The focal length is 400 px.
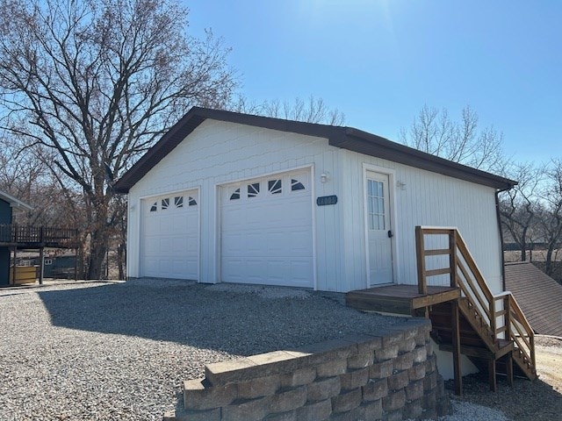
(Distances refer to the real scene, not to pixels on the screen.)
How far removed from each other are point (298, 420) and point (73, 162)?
865 inches

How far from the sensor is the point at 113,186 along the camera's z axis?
40.2 feet

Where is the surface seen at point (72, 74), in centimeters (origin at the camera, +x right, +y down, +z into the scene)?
(-1043, -679, 1992)

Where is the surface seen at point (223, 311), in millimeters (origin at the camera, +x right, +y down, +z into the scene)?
(-828, 1460, 5734)

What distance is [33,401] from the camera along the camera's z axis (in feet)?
9.09

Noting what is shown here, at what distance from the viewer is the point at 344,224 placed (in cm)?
636

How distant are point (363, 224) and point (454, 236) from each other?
143 cm

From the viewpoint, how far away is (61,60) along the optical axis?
19828 mm

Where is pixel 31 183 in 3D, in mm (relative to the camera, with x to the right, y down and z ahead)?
(-16329, -1751, 26031)

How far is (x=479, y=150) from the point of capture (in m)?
25.9

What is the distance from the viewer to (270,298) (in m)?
6.46

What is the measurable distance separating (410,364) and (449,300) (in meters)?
1.67

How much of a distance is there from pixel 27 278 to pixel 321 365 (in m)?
21.0

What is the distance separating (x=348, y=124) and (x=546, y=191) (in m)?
16.7

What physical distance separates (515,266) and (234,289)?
51.7ft

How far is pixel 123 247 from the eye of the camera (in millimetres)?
26453

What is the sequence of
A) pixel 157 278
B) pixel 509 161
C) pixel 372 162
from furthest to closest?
pixel 509 161 → pixel 157 278 → pixel 372 162

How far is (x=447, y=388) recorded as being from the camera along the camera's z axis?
22.3 ft

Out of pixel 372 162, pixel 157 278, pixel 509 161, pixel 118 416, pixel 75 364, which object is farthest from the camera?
pixel 509 161

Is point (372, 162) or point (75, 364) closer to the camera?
point (75, 364)

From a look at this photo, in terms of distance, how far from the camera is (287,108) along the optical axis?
2477 centimetres

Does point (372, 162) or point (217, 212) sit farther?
point (217, 212)

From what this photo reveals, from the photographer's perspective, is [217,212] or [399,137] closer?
[217,212]
